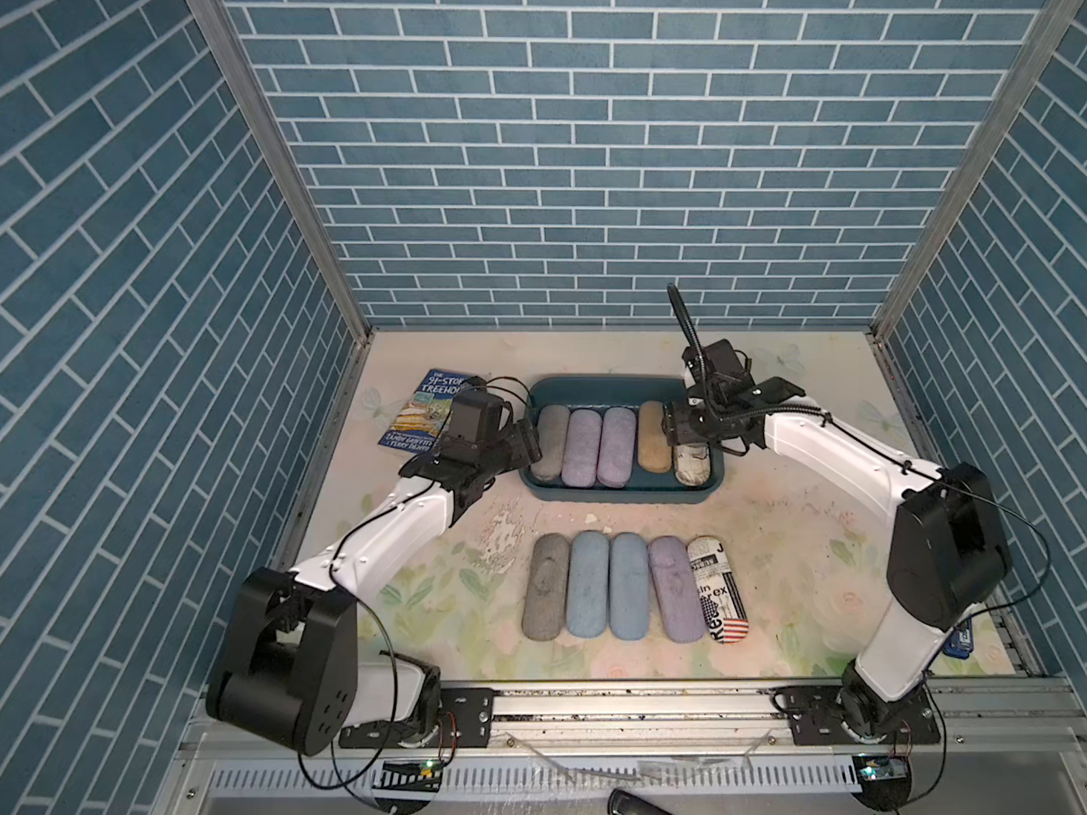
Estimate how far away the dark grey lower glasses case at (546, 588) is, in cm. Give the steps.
True size ≈ 16.2 cm
Edge pixels: (541, 643), (551, 533)
Apparent size = √((551 − 541)² + (643 − 533)²) = 110 px
Focal length ≈ 550 px
Depth = focal length × true size / apparent size = 550 × 16.2 / 110 = 81.0 cm
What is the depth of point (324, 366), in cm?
112.0
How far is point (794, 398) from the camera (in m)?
0.638
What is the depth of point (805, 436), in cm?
58.8
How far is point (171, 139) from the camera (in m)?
0.722
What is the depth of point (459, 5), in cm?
77.9
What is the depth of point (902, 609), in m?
0.522
